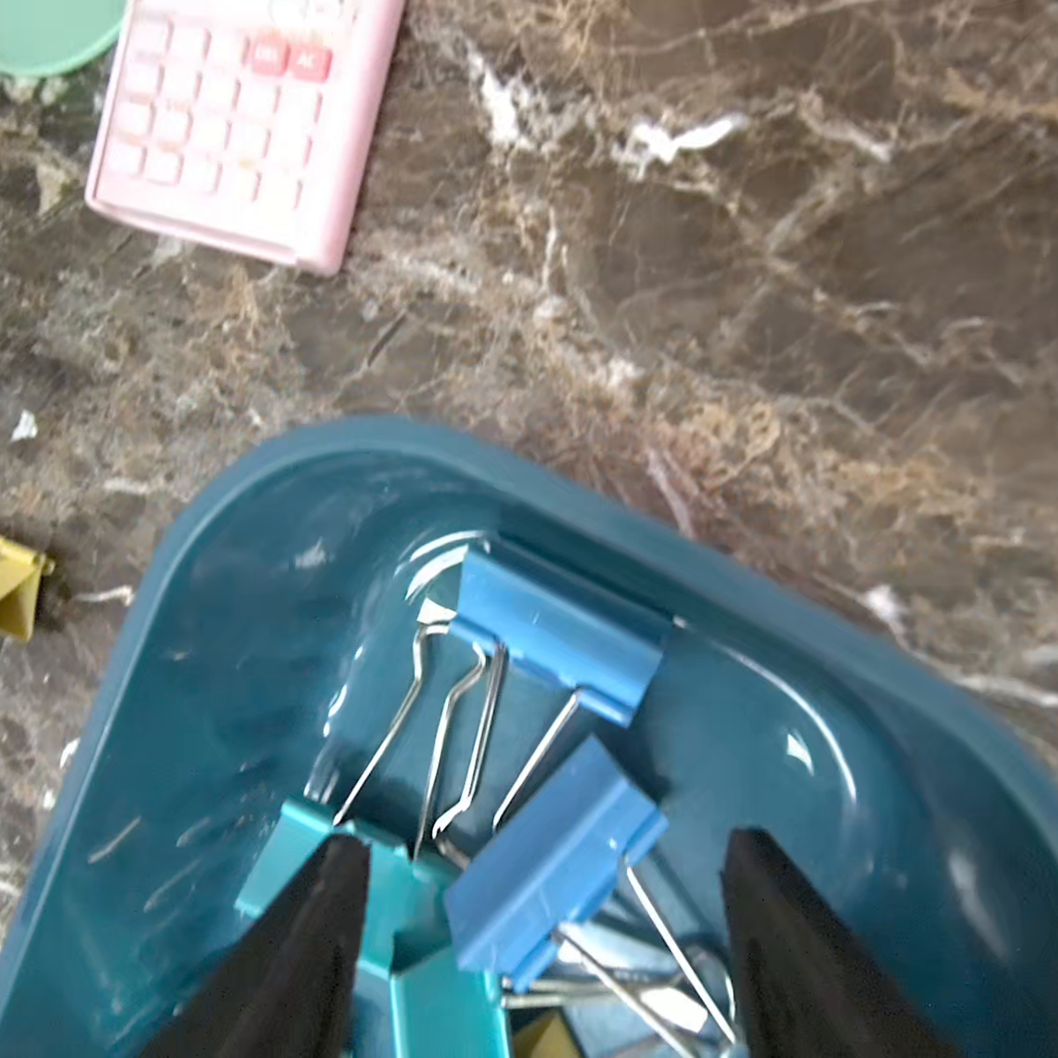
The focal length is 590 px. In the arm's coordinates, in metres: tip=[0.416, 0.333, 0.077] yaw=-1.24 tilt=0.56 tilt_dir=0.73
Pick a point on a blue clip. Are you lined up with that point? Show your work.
Blue clip: at (539, 879)
Where the gripper would land: (588, 764)
Gap right in the picture ≈ -0.010 m
Gap up in the picture ≈ -0.022 m
Picture right, in the arm's axes = (cos(yaw), sin(yaw)) = (cos(-1.24), sin(-1.24)) = (0.325, -0.946)
Picture up, in the arm's axes = (-sin(yaw), cos(yaw)) = (0.946, 0.325)
Move = gap right * picture right + gap up * picture up = -0.010 * (0.325, -0.946) + (-0.022) * (0.946, 0.325) = (-0.024, 0.002) m
Goal = tip + move = (0.416, 0.333) + (-0.024, 0.002) = (0.392, 0.335) m
Distance to move = sqrt((-0.024)^2 + 0.002^2) = 0.024 m
Lined up (within 0.02 m)? 0.024 >= 0.02, so no
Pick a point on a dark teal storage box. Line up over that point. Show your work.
Dark teal storage box: at (798, 733)
Where the gripper would land: (588, 764)
Gap right in the picture ≈ 0.049 m
Gap up in the picture ≈ 0.008 m
Picture right, in the arm's axes = (cos(yaw), sin(yaw)) = (cos(-1.24), sin(-1.24)) = (0.325, -0.946)
Picture up, in the arm's axes = (-sin(yaw), cos(yaw)) = (0.946, 0.325)
Move = gap right * picture right + gap up * picture up = 0.049 * (0.325, -0.946) + 0.008 * (0.946, 0.325) = (0.023, -0.044) m
Goal = tip + move = (0.416, 0.333) + (0.023, -0.044) = (0.439, 0.289) m
Distance to move = sqrt(0.023^2 + (-0.044)^2) = 0.050 m
Lined up before the move (within 0.02 m)? 0.050 >= 0.02, so no
